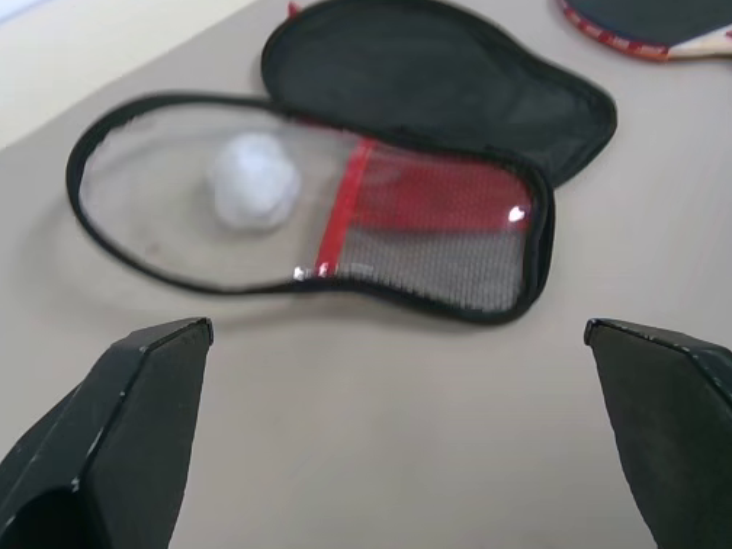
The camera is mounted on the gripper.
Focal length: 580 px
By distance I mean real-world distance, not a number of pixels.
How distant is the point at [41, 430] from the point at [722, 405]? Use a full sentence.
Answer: The segment joining the point at [722, 405] and the point at [41, 430] has a length of 7.8 cm.
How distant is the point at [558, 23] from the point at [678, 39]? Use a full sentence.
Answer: The segment joining the point at [678, 39] and the point at [558, 23] has a length of 8.5 cm.
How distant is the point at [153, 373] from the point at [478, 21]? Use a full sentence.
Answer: The segment joining the point at [478, 21] and the point at [153, 373] has a length of 43.5 cm.
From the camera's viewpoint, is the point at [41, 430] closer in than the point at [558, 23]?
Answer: Yes.
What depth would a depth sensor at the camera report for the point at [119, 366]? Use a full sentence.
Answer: The camera sees the point at [119, 366] at a depth of 7.1 cm.
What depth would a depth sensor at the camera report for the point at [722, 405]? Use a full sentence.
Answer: Measured from the camera, the point at [722, 405] is 6.8 cm away.
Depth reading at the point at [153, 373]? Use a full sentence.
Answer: From where the picture was taken, the point at [153, 373] is about 7.3 cm away.
